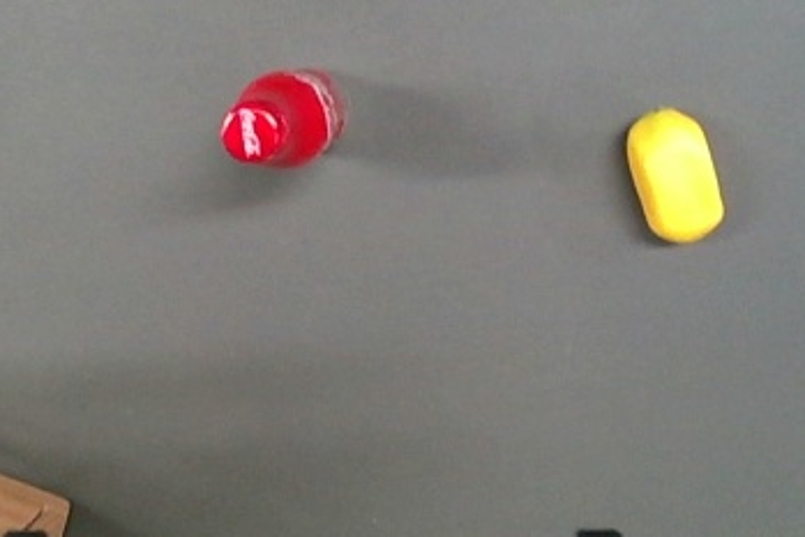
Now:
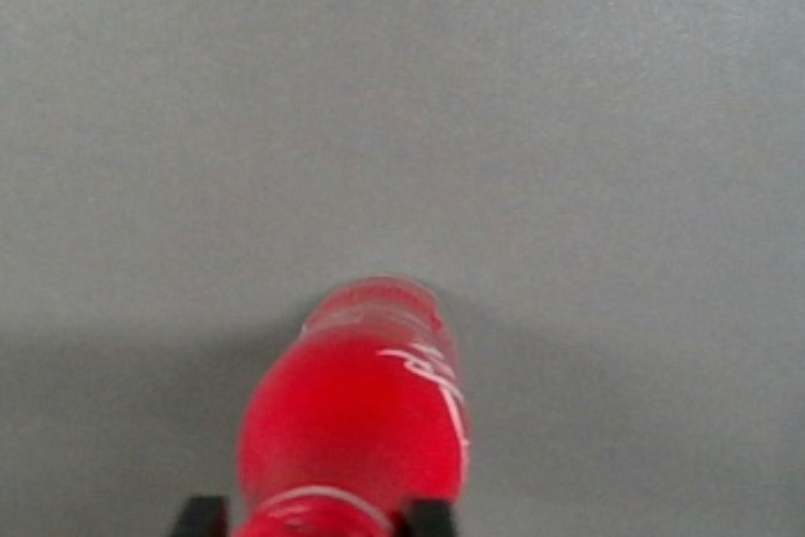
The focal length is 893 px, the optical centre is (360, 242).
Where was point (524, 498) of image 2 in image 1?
[401, 179]
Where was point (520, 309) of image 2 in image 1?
[381, 76]
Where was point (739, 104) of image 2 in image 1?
out of view
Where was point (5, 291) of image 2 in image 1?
[110, 111]
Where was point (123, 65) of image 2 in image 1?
out of view
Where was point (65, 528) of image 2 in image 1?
[162, 235]
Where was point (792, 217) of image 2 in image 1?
[517, 2]
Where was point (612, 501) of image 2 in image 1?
[447, 173]
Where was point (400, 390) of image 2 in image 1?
[285, 81]
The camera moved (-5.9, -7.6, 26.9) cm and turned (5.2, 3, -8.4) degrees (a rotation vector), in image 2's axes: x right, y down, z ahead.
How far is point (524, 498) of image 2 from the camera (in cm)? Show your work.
Match in image 1: (401, 179)
Lens distortion: small
Without the rotation = (401, 179) rotated by (-5.2, -3, 8.4) degrees = (357, 263)
Disparity in y = 263 − 498 = -235 px
Pixels from centre = 263 − 242 = 21 px
Depth = (focal length × move down − pixels from centre × move ahead) ÷ disparity = (893 × (-7.6) − 21 × 26.9) ÷ (-235) = (-6786.8 − 564.9) ÷ (-235) = -7351.7 ÷ (-235) = 31.3 cm
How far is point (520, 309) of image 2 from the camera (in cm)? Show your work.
Match in image 1: (381, 76)
Lens distortion: small
Without the rotation = (381, 76) rotated by (-5.2, -3, 8.4) degrees = (352, 160)
Disparity in x = 352 − 520 = -168 px
Pixels from centre = 352 − 360 = -8 px
Depth = (focal length × move right − pixels from centre × move ahead) ÷ disparity = (893 × (-5.9) − (-8) × 26.9) ÷ (-168) = (-5268.7 − (-215.2)) ÷ (-168) = -5053.5 ÷ (-168) = 30.1 cm
